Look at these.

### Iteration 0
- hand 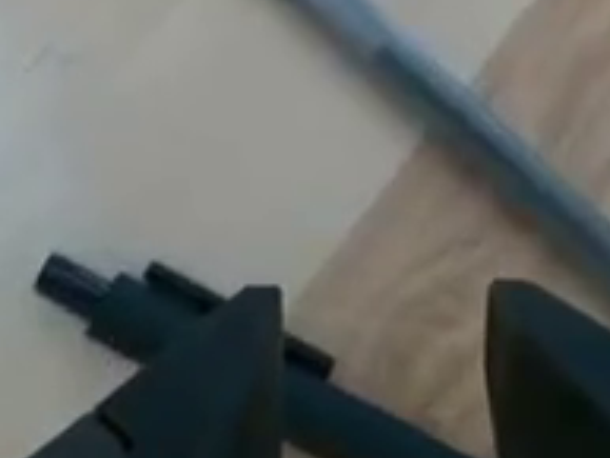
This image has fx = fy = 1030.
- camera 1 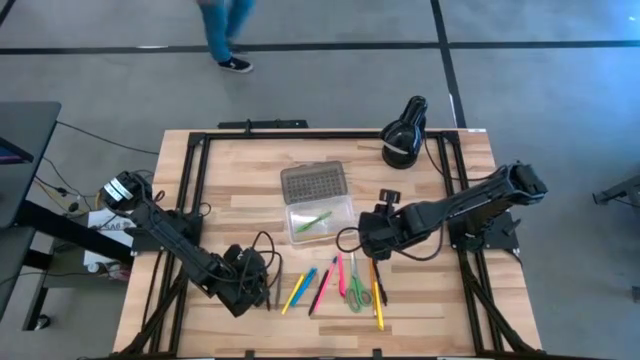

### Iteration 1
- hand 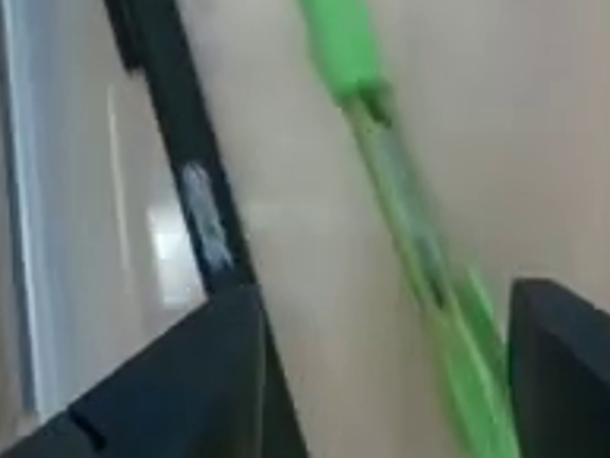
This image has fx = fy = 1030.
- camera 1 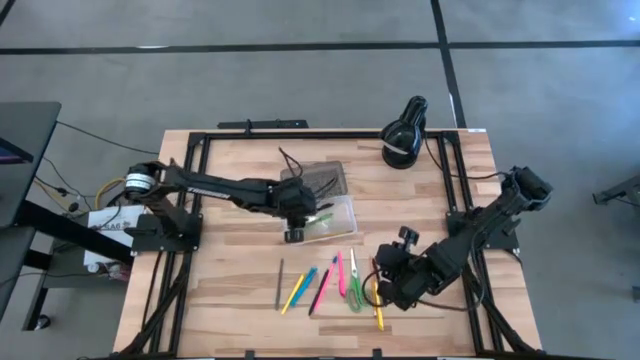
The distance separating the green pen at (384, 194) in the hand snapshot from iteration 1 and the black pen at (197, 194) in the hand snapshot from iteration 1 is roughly 3.4 centimetres.
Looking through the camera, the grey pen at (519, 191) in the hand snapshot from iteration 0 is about 15.9 centimetres away.
